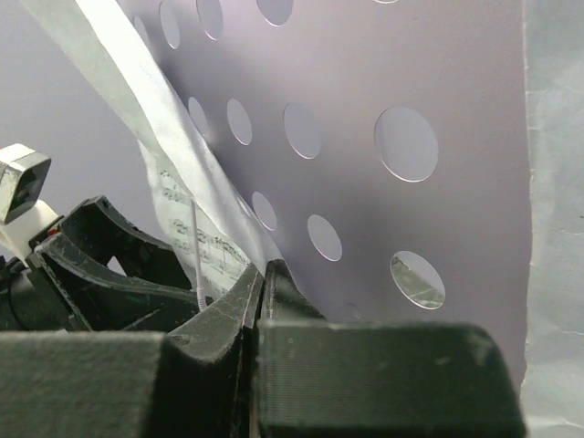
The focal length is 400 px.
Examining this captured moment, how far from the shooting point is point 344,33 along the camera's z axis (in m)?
0.088

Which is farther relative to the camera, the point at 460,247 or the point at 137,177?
the point at 137,177

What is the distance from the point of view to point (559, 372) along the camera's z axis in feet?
0.292

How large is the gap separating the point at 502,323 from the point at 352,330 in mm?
81

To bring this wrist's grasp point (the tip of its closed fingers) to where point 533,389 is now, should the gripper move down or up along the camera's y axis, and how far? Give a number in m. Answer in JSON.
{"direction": "down", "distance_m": 0.023}

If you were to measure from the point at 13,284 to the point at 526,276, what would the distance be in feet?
1.048

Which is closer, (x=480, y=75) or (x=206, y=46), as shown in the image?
(x=480, y=75)

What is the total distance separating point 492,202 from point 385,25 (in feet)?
0.140

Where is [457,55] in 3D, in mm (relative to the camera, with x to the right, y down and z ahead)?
(30, -30, 72)

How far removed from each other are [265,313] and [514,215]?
0.057m

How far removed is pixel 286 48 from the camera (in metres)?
0.104

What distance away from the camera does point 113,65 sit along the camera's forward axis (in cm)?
13.9

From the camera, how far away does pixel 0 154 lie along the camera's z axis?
0.244 m

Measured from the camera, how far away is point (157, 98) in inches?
5.77

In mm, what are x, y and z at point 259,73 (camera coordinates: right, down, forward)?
(-10, -43, 118)

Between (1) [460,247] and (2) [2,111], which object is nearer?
(1) [460,247]

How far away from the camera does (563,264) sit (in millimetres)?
73

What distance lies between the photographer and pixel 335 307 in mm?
165

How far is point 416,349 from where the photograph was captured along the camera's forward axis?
0.108 feet

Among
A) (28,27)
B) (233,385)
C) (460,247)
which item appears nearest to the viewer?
(233,385)

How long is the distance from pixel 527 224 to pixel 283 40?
0.238 ft

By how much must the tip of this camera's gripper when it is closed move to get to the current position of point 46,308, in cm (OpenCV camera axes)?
(-16.5, 4.6, 12.5)

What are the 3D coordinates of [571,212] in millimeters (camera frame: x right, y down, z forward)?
(47, -1, 67)

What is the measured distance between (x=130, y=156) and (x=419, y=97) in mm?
619

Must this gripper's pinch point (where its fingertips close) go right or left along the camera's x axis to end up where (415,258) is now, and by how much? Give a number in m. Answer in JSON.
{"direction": "right", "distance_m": 0.043}

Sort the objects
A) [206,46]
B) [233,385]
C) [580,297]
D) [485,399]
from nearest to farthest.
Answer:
[485,399]
[233,385]
[580,297]
[206,46]

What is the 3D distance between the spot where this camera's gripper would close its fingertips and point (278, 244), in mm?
22
